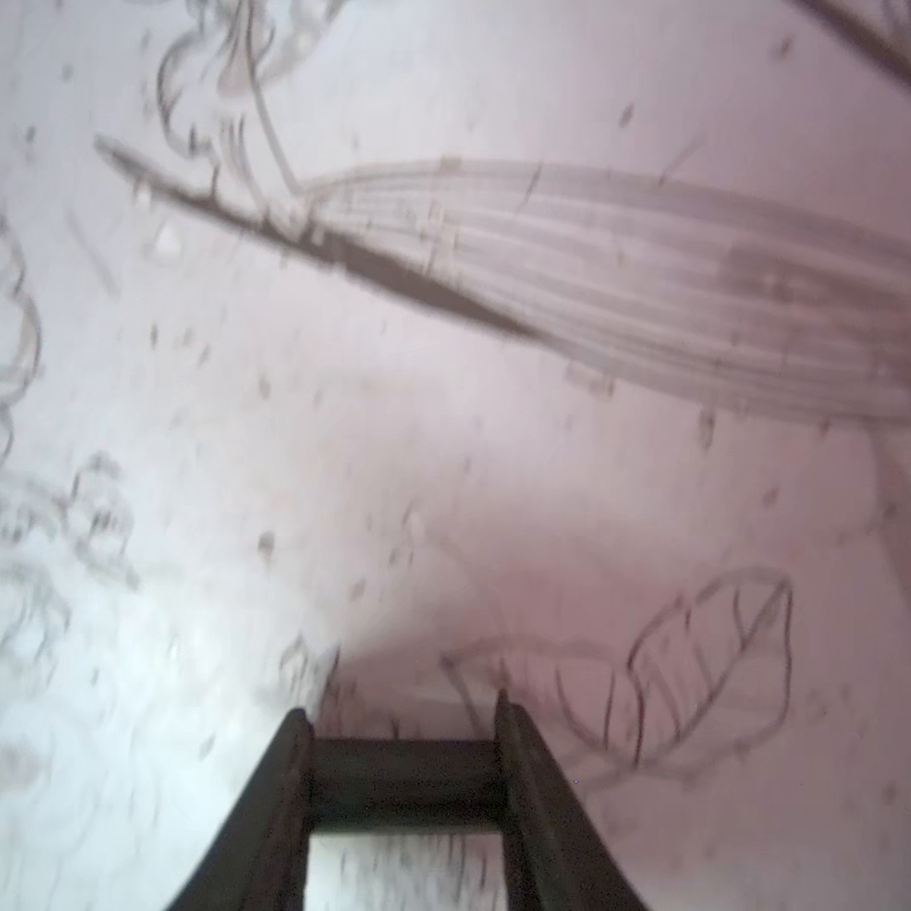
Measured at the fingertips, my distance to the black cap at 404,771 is 5 mm.
